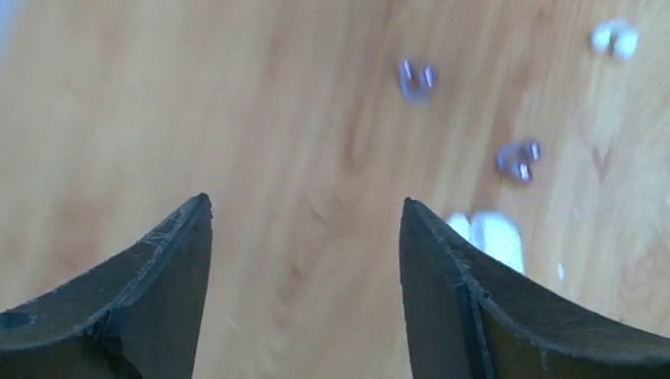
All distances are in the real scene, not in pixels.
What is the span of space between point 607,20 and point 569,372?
39.5 cm

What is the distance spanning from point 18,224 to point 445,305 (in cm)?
44.9

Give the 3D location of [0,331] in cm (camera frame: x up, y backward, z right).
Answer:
(-1.7, -6.9, -4.0)

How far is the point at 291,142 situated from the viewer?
0.423 metres

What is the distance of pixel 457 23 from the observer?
0.413 m

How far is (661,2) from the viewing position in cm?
38.7

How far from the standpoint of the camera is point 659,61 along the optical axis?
1.251 feet

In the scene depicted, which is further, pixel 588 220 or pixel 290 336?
pixel 290 336

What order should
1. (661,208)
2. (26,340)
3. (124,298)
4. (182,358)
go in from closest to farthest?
(26,340) → (124,298) → (182,358) → (661,208)

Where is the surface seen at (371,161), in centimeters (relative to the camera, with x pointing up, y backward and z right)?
(2.0, -40.9, 2.5)

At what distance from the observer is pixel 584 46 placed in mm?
392

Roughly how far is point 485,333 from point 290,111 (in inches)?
14.15

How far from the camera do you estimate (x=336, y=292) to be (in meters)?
0.400

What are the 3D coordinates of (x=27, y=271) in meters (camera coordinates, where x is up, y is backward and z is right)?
(-0.064, -0.449, -0.240)

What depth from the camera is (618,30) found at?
387 mm

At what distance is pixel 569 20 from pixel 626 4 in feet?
0.124

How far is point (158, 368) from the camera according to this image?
0.095 meters

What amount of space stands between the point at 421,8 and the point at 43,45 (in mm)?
320

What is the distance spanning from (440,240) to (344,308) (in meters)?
0.291

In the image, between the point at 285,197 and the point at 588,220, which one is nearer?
the point at 588,220

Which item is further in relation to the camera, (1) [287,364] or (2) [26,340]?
(1) [287,364]

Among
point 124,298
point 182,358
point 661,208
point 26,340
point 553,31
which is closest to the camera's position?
point 26,340

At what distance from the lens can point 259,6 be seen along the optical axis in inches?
17.61
